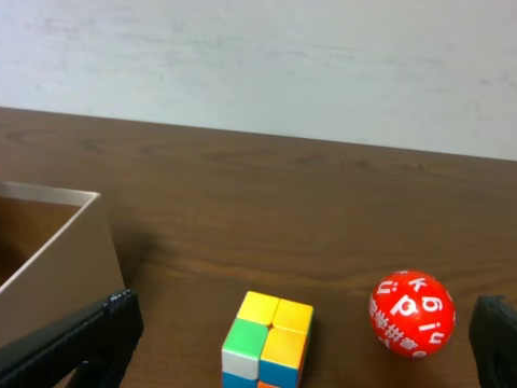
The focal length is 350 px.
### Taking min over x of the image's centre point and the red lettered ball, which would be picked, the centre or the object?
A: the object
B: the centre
B

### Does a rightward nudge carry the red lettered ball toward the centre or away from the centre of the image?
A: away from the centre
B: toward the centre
A

